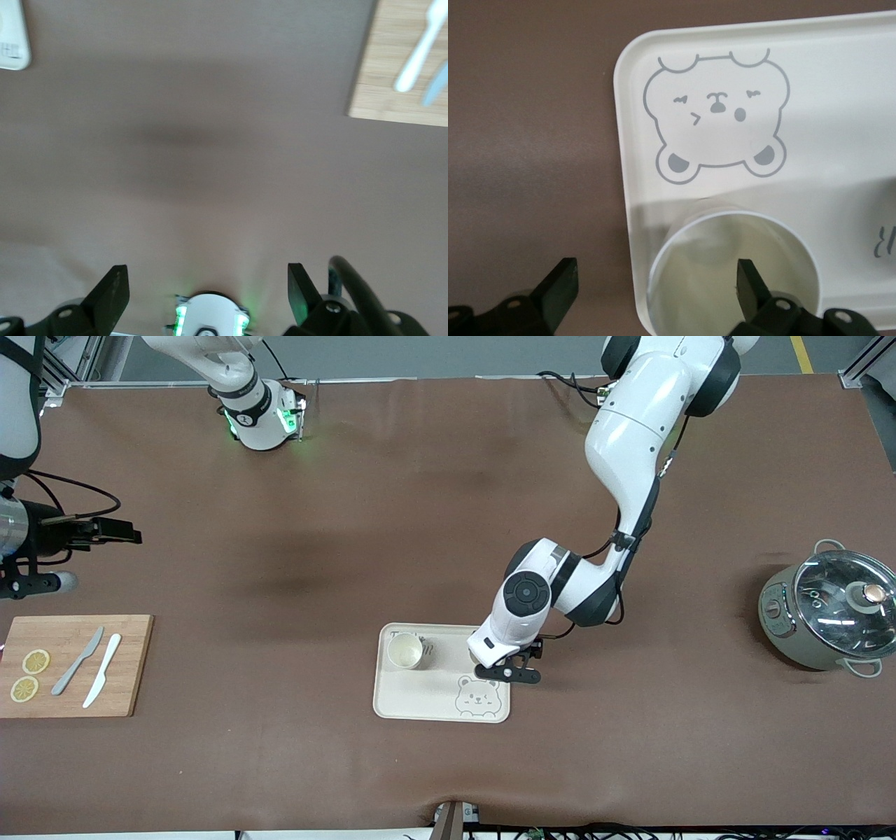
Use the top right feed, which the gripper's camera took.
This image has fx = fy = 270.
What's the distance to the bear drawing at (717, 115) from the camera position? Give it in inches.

7.6 in.

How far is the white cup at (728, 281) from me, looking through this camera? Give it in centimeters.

19.5 cm.

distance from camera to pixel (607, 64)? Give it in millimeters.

192 mm.

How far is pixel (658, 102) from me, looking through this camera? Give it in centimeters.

19.2 cm.

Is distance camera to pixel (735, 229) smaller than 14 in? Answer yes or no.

Yes.

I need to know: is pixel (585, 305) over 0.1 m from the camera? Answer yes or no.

Yes.

